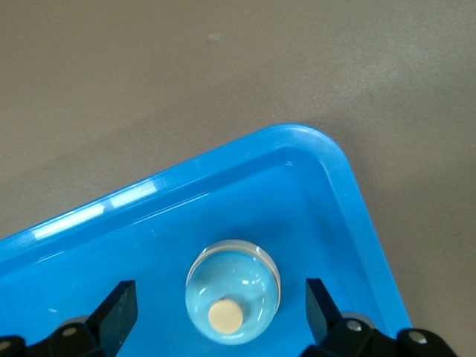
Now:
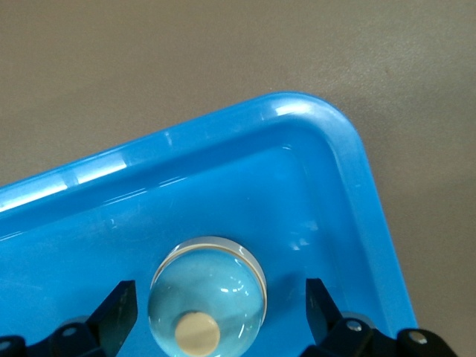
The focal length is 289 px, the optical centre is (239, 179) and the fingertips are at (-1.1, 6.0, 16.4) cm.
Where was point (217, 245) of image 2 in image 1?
[238, 246]
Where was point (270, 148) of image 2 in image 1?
[275, 166]
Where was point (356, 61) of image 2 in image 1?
[343, 88]
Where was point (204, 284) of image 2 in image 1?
[228, 278]
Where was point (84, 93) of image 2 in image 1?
[124, 129]
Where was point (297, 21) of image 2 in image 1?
[291, 59]
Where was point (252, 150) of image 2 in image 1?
[261, 168]
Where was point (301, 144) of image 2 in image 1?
[299, 163]
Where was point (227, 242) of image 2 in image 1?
[246, 244]
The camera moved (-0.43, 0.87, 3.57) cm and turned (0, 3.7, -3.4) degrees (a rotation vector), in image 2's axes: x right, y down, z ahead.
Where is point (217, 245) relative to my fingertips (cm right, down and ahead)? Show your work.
Match in image 1: (238, 246)
Lens distortion: small
Without the rotation = (238, 246) rotated by (0, -3.7, 3.4) degrees = (215, 245)
Shift in x = 215 - 217 = -2 px, too small to triangulate
Estimated depth ≈ 15.0 cm
Right of the camera = (x - centre x) * depth / focal length = (217 - 239) * 15.0 / 289 = -1.1 cm
Down from the camera = (y - centre y) * depth / focal length = (245 - 179) * 15.0 / 289 = 3.4 cm
Offset = (right, down, depth) - fingertips = (-1.1, 3.4, 15.0) - (-1.1, 6.0, 16.4) = (0.0, -2.6, -1.4) cm
Would closing now pinch that exact spot? no
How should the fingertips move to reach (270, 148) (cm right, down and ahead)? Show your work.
Match in image 1: (275, 166)
Lens distortion: small
Without the rotation = (275, 166) rotated by (0, -3.7, 3.4) degrees = (257, 168)
Shift in y = 168 - 148 = 20 px
Pixels from centre = 168 - 179 = -11 px
Depth = (focal length * move down - pixels from centre * move ahead) / shift = (289 * 0.87 - (-11) * 3.57) / 20 = (251.43 - (-39.27)) / 20 = 290.7 / 20 = 14.5 cm
Right of the camera = (x - centre x) * depth / focal length = (270 - 239) * 14.5 / 289 = 1.6 cm
Down from the camera = (y - centre y) * depth / focal length = (148 - 179) * 14.5 / 289 = -1.6 cm
Offset = (right, down, depth) - fingertips = (1.6, -1.6, 14.5) - (-1.1, 6.0, 16.4) = (2.7, -7.6, -1.9) cm
Would closing now pinch that exact spot? no
